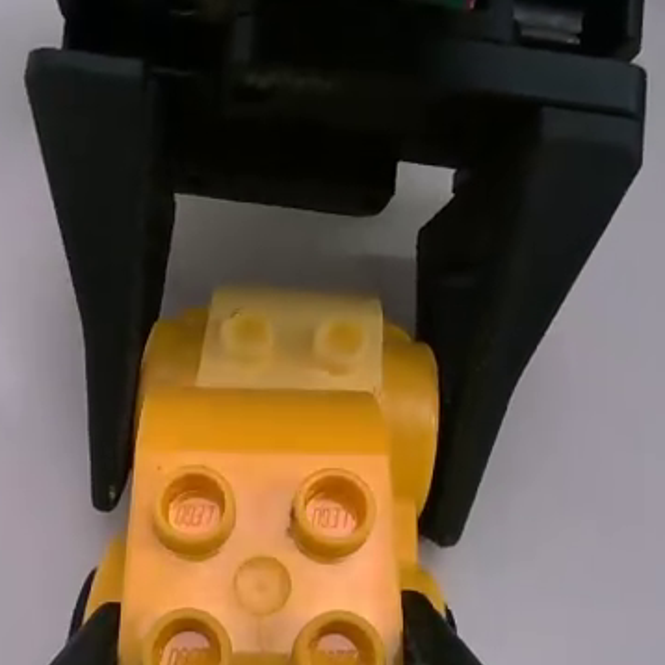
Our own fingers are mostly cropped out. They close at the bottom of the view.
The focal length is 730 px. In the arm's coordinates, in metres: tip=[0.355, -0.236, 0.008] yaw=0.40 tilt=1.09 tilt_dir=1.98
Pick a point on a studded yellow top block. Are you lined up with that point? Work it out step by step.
Studded yellow top block: at (262, 567)
Spot straight below the gripper: (259, 641)
Offset right in the image ≈ 0.001 m
Offset up in the image ≈ 0.004 m
Image right, in the arm's axes = (cos(yaw), sin(yaw)) = (cos(0.40), sin(0.40)) = (0.921, 0.389)
Image up, in the arm's axes = (-sin(yaw), cos(yaw)) = (-0.389, 0.921)
Move = offset right × image right + offset up × image up = 0.001 × (0.921, 0.389) + 0.004 × (-0.389, 0.921) = (-0.001, 0.004) m
Target = tip + move = (0.355, -0.236) + (-0.001, 0.004) = (0.354, -0.232) m
Distance to move = √((-0.001)² + 0.004²) = 0.004 m
Lined up (within 0.02 m)? 0.004 < 0.02, so yes
